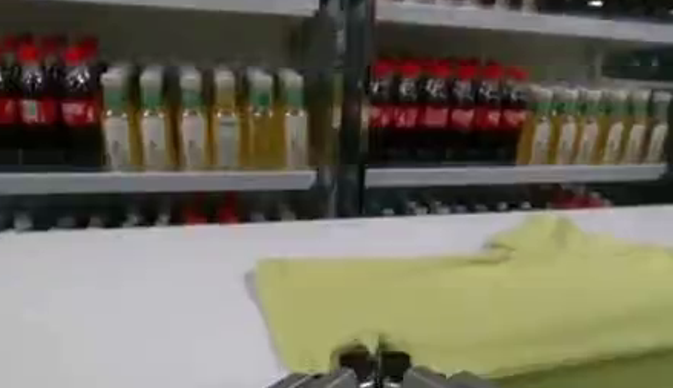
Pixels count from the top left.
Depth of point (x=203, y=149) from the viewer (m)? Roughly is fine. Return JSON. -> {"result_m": 1.07}
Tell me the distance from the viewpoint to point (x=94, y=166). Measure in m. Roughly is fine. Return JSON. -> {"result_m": 1.03}
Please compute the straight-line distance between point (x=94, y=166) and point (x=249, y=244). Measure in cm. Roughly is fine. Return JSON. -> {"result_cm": 64}
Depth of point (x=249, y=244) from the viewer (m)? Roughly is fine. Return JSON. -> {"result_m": 0.55}
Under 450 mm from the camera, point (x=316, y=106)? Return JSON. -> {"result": false}
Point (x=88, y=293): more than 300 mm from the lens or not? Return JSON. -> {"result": true}
